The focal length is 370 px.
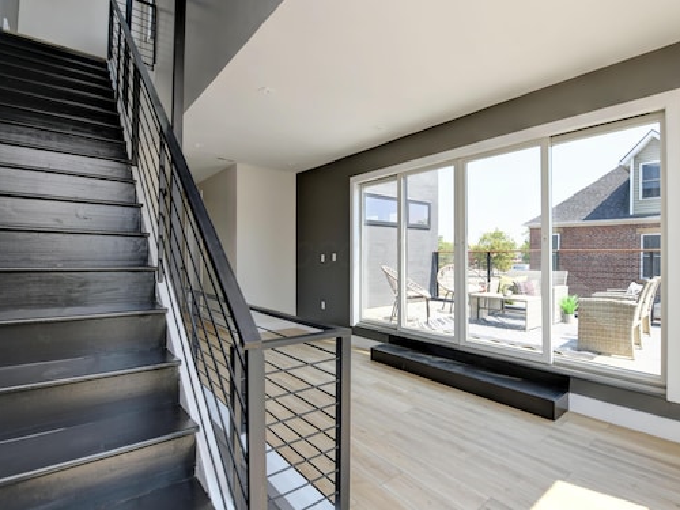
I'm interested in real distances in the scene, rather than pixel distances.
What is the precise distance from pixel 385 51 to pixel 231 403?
2.18m

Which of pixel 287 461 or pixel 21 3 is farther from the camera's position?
pixel 21 3

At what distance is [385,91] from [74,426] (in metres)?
2.75

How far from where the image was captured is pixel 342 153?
15.7ft

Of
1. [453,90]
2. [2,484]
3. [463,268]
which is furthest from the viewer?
[463,268]

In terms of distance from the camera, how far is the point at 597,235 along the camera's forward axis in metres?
2.59

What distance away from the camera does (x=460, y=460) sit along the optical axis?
204 cm

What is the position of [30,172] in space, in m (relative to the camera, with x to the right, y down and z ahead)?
(-1.60, -0.43, 2.12)

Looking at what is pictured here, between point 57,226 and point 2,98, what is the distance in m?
1.33

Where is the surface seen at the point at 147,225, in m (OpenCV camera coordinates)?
(-1.06, -0.17, 2.19)

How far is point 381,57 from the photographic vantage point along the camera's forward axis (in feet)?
7.92

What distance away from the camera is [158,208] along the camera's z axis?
2068 millimetres

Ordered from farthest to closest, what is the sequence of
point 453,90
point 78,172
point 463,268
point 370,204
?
point 370,204
point 463,268
point 453,90
point 78,172

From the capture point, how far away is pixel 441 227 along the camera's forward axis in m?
3.82

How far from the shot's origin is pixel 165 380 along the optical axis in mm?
1567

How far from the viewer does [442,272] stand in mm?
3830

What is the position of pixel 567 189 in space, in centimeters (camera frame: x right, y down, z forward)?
(181, -52, 274)

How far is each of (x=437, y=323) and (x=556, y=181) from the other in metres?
1.84

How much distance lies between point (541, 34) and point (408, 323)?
3.02 meters

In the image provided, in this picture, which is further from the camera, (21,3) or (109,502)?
(21,3)

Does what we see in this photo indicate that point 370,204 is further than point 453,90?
Yes

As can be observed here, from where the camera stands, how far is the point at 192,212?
1336mm

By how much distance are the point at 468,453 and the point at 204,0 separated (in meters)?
3.88
